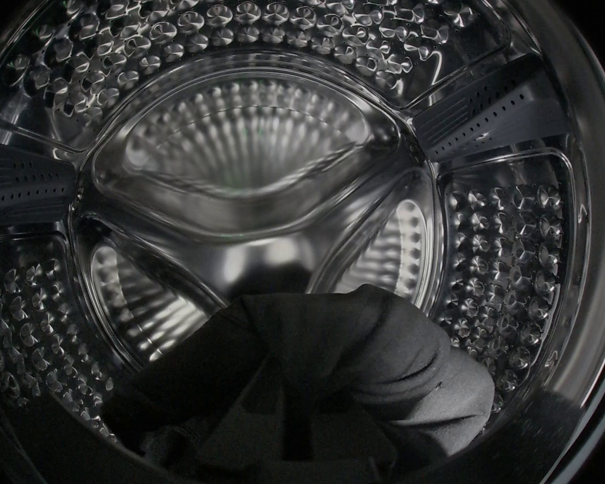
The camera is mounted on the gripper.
> Looking at this photo, what's the depth of pixel x=404, y=227 in meters? Just the number.
0.233
> please estimate depth for pixel x=367, y=249
(Unit: meters) Just the number.
0.208
> What's the distance to pixel x=359, y=258 from the camera position in meters? Just the number.
0.203
> dist pixel x=378, y=162 to pixel x=426, y=210 in meters? Just the number.
0.102
> Tell me the distance between the camera and pixel x=426, y=210. (Unit: meters) Just the number.
0.230
